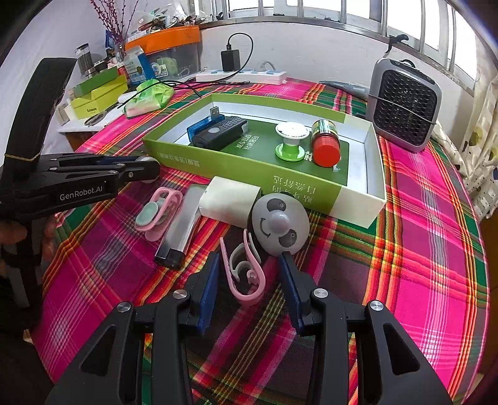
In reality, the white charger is 3.8 cm wide.
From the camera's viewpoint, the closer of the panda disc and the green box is the panda disc.
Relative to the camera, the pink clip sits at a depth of 11.9 cm.
